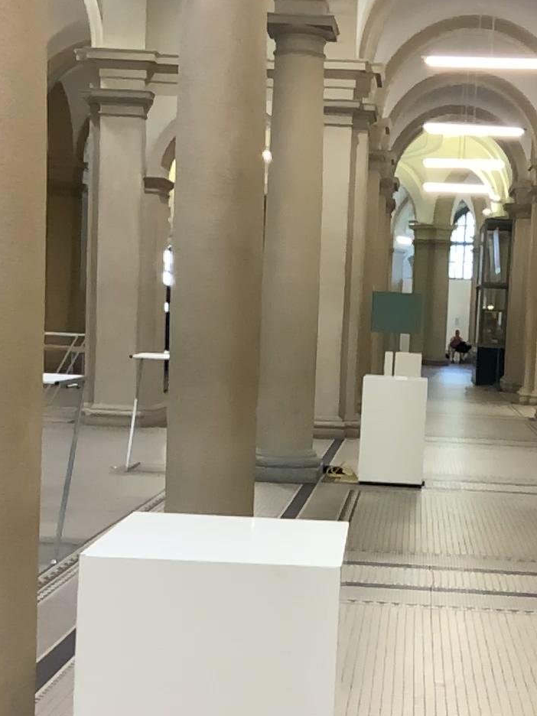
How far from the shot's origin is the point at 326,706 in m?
2.78

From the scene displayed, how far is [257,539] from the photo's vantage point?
114 inches

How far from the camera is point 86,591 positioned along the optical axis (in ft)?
9.32

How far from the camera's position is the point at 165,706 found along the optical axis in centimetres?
281
